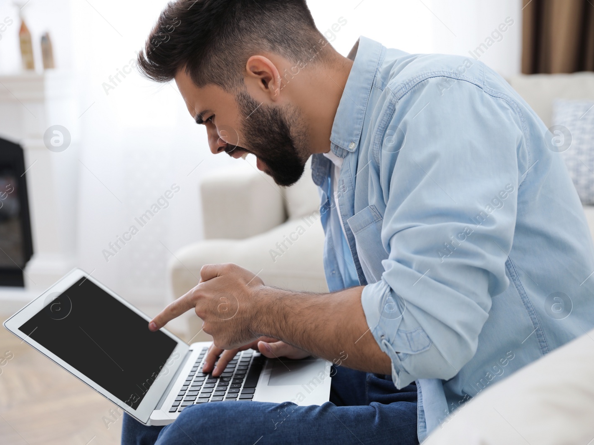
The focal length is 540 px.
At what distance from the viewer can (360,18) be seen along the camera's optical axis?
2052mm

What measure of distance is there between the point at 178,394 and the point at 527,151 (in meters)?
0.59

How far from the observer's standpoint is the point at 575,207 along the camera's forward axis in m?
0.68

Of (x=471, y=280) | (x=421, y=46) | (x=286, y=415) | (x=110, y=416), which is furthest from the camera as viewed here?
(x=421, y=46)

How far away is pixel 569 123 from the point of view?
172cm

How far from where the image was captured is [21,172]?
251 cm

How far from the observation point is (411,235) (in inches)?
22.6

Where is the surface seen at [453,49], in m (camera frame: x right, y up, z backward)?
(0.61, 0.68, -2.09)

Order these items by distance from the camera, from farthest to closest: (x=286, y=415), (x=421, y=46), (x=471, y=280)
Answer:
(x=421, y=46), (x=286, y=415), (x=471, y=280)

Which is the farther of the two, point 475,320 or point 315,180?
point 315,180

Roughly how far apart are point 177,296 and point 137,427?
796 millimetres

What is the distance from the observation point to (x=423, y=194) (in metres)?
0.58

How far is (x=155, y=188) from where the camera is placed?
2.32m

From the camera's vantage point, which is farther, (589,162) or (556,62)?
(556,62)

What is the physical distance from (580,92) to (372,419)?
63.7 inches

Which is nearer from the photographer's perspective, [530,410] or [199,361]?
[530,410]

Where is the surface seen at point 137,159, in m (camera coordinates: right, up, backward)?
(-0.69, 0.27, -2.35)

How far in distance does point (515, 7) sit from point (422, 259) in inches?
74.2

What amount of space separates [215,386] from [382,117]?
0.47 m

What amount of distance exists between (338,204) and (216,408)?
33cm

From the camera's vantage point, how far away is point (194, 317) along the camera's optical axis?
1.57 meters

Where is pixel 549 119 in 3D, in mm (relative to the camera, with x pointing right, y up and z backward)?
(879, 358, -1857)

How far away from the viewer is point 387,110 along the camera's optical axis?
695 millimetres
